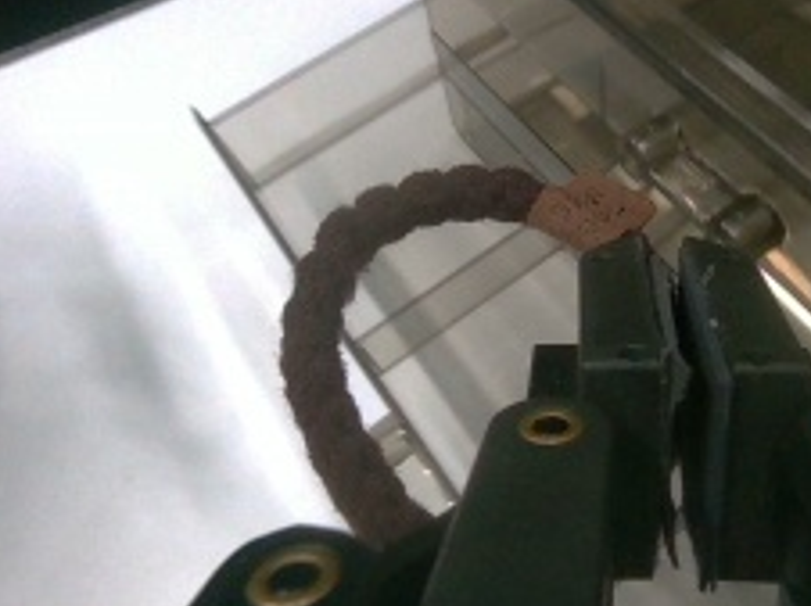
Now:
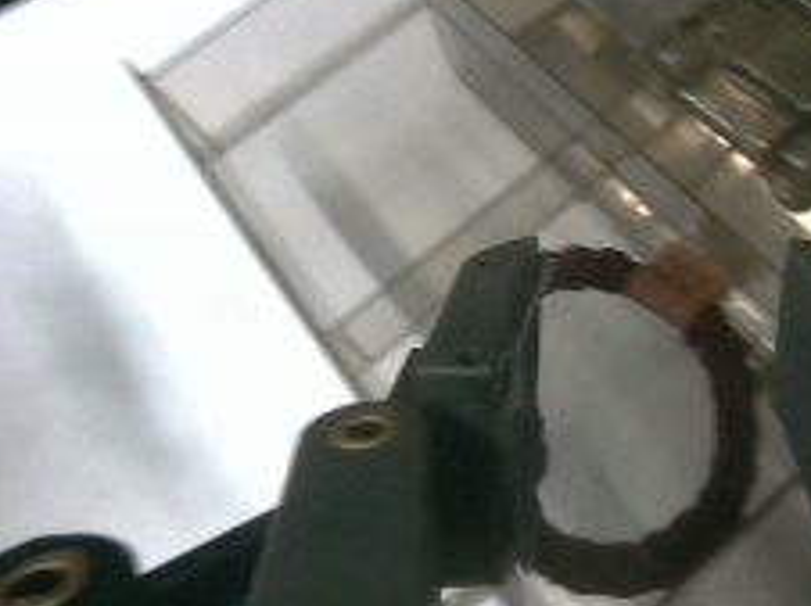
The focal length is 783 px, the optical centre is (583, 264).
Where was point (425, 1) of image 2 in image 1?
[440, 73]
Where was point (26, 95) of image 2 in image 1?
[73, 123]
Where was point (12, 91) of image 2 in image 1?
[60, 119]
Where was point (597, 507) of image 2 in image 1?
hidden
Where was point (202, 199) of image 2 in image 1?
[229, 226]
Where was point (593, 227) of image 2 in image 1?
[570, 272]
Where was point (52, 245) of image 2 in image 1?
[90, 259]
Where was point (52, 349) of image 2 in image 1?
[87, 351]
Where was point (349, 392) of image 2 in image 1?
[352, 403]
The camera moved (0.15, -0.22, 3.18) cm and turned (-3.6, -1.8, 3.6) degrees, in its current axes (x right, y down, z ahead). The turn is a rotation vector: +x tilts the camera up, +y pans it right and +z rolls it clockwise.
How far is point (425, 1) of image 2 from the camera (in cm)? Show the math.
In image 1: (440, 73)
Lens distortion: small
With the camera's turn undone = (440, 73) rotated by (3.6, 1.8, -3.6) degrees = (450, 30)
Parallax in y = 30 − 1 = 29 px
Pixels from centre = 30 − 264 = -234 px
Depth = (focal length × move down − pixels from centre × move ahead) / parallax = (783 × (-0.22) − (-234) × 3.18) / 29 = (-172.26 − (-744.12)) / 29 = 571.86 / 29 = 19.7 cm
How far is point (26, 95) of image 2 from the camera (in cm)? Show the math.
In image 1: (73, 123)
Lens distortion: small
With the camera's turn undone = (73, 123) rotated by (3.6, 1.8, -3.6) degrees = (92, 106)
Parallax in x = 92 − 26 = 66 px
Pixels from centre = 92 − 583 = -491 px
Depth = (focal length × move right − pixels from centre × move ahead) / parallax = (783 × 0.15 − (-491) × 3.18) / 66 = (117.45 − (-1561.38)) / 66 = 1678.83 / 66 = 25.4 cm
